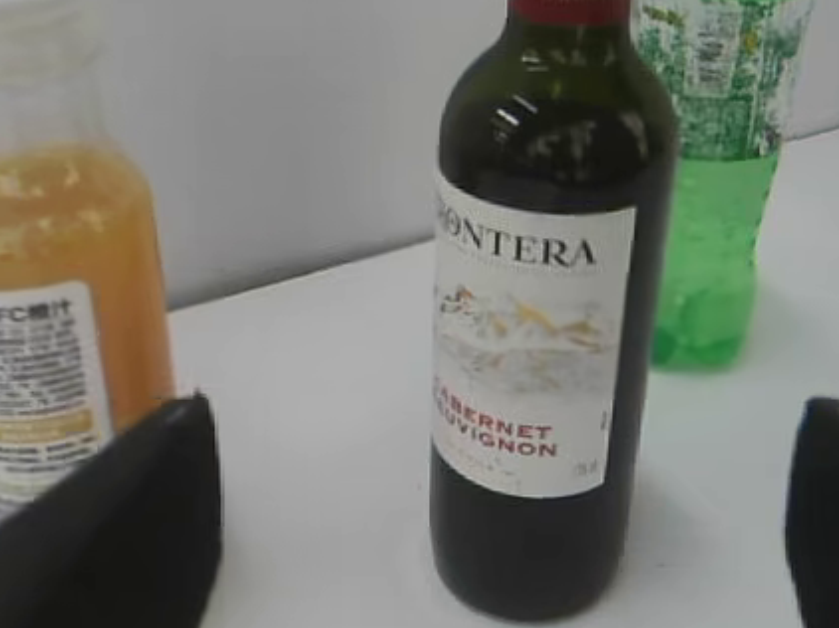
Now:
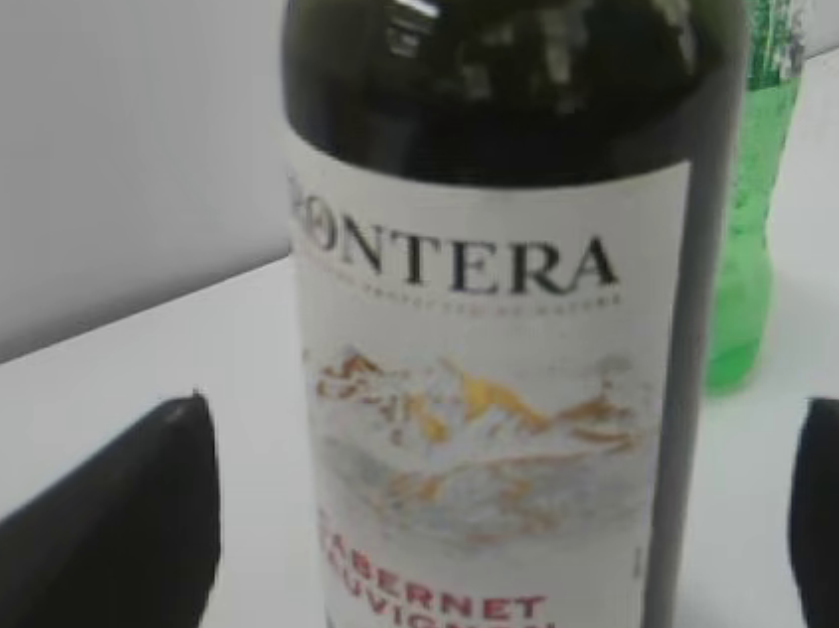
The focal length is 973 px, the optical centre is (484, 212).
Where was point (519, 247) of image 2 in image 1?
[547, 241]
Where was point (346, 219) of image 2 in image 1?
[465, 221]
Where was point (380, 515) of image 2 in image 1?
[469, 376]
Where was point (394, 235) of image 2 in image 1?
[488, 230]
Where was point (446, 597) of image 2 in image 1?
[500, 422]
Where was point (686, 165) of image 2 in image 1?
[634, 208]
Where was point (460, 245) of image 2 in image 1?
[519, 238]
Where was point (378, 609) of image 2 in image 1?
[463, 430]
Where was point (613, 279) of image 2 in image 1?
[593, 261]
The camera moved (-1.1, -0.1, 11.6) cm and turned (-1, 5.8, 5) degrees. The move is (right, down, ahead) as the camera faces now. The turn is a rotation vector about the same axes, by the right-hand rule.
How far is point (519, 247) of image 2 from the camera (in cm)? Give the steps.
Match in image 1: (547, 241)
Lens distortion: small
Corrected for the turn = (547, 241) rotated by (1, -5.8, -5) degrees = (450, 223)
Parallax in x = 450 - 519 = -69 px
Pixels from centre = 450 - 484 = -34 px
Depth = (focal length * move right - pixels from centre * move ahead) / parallax = (973 * (-1.1) - (-34) * 11.6) / (-69) = (-1070.3 - (-394.4)) / (-69) = -675.9 / (-69) = 9.8 cm
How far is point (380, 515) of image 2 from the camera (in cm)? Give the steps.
Match in image 1: (469, 376)
Lens distortion: small
Corrected for the turn = (469, 376) rotated by (1, -5.8, -5) degrees = (384, 365)
Parallax in y = 365 - 515 = -150 px
Pixels from centre = 365 - 212 = 153 px
Depth = (focal length * move down - pixels from centre * move ahead) / parallax = (973 * (-0.1) - 153 * 11.6) / (-150) = (-97.3 - 1774.8) / (-150) = -1872.1 / (-150) = 12.5 cm
